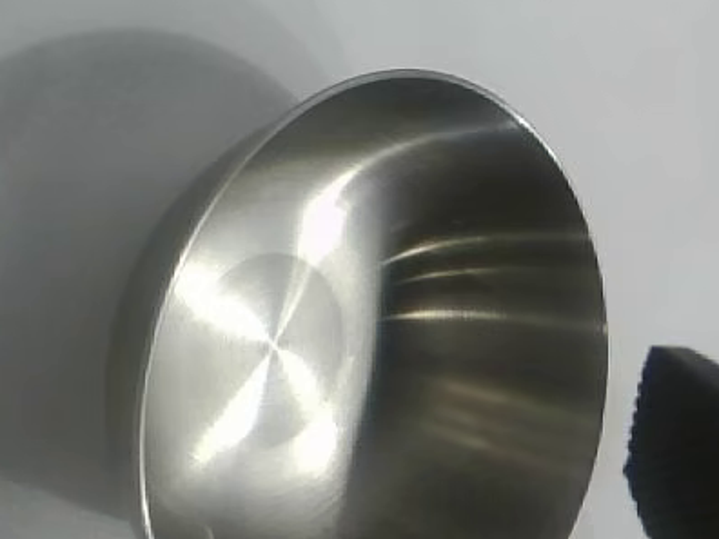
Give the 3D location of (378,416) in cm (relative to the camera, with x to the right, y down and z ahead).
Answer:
(0.9, 6.8, 44.4)

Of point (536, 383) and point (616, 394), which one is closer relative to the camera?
point (536, 383)

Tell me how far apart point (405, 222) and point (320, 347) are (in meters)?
0.070

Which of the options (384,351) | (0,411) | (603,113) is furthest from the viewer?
(603,113)

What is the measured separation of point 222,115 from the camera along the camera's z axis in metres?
0.398

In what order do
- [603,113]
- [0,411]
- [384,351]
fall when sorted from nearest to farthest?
[0,411] → [384,351] → [603,113]

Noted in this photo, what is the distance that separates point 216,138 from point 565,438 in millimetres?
193

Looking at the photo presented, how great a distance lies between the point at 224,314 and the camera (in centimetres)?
40.3

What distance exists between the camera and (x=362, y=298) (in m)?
0.443

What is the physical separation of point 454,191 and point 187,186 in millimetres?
116

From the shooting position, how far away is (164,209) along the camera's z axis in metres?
0.383

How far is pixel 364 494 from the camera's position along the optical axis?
428 millimetres

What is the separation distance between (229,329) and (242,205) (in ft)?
0.176

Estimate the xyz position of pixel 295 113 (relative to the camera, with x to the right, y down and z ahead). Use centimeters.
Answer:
(-2.0, -4.9, 29.1)

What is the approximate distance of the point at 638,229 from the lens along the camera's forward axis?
0.622 meters

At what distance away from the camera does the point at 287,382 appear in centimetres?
42.4

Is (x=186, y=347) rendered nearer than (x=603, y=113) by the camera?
Yes

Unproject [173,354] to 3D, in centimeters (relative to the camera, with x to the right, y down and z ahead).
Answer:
(-7.7, 3.5, 38.9)

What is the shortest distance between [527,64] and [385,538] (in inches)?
10.91

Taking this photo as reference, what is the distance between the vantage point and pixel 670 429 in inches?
4.56

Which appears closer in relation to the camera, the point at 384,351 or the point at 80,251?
the point at 80,251

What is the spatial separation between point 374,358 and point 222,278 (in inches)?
3.53

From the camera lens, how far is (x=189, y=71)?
0.386 meters
